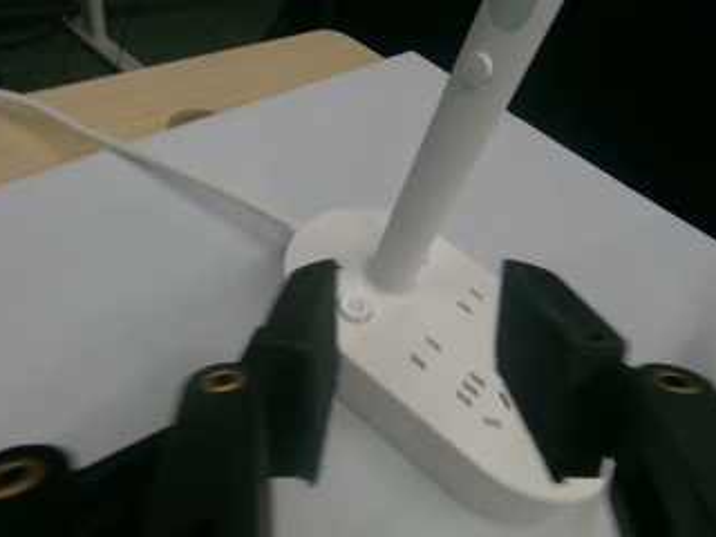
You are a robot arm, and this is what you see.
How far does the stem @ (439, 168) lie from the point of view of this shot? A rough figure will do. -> 0.18 meters.
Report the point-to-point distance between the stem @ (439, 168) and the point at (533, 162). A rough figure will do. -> 0.27 meters.
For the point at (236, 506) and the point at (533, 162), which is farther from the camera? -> The point at (533, 162).
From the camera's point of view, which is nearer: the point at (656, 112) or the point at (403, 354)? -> The point at (403, 354).
